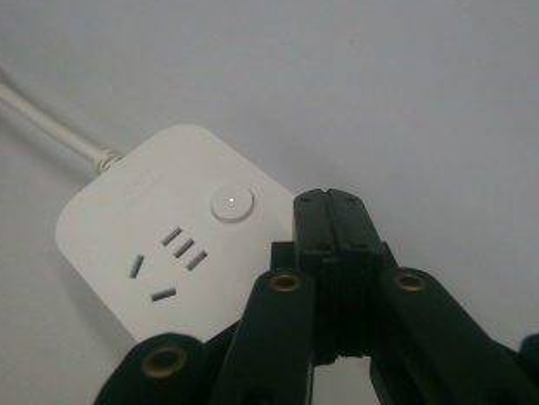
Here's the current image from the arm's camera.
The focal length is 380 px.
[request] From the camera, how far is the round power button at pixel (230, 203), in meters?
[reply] 0.13 m.
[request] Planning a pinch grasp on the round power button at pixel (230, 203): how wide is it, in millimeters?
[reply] 14 mm.
